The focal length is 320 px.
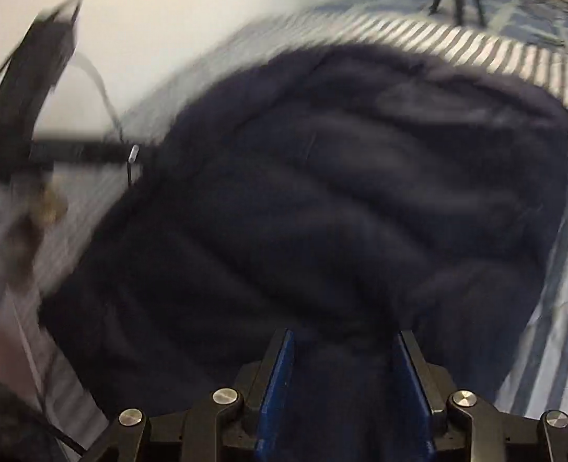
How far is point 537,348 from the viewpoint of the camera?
12.3cm

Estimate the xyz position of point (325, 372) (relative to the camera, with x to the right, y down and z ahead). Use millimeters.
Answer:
(18, 66, 139)

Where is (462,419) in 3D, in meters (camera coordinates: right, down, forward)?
(0.041, 0.045, 0.057)

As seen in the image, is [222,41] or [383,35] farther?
[222,41]

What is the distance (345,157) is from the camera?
22.4 cm

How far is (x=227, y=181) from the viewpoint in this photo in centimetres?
24.9

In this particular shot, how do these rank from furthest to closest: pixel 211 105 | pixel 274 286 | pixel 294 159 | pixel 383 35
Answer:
pixel 383 35, pixel 211 105, pixel 294 159, pixel 274 286

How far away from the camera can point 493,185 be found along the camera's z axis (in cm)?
17.1

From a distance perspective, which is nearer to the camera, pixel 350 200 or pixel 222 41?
pixel 350 200

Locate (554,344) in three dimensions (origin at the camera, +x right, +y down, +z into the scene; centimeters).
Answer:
(14.5, 6.2, 12.0)

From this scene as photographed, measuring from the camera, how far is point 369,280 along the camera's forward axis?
0.528 ft

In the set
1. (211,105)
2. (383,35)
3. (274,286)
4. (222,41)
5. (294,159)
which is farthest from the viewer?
(222,41)

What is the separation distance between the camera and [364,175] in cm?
21.0

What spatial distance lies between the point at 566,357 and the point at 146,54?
2.253ft

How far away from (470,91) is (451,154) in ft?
0.304

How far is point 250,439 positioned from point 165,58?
2.092 feet

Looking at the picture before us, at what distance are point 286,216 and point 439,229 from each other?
0.321 ft

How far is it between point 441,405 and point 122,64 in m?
0.626

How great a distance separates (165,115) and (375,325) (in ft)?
1.396

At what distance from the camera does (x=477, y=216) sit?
0.162 meters

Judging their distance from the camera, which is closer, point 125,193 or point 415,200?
point 415,200

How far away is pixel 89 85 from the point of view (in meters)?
0.439

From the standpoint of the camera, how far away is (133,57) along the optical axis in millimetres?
476
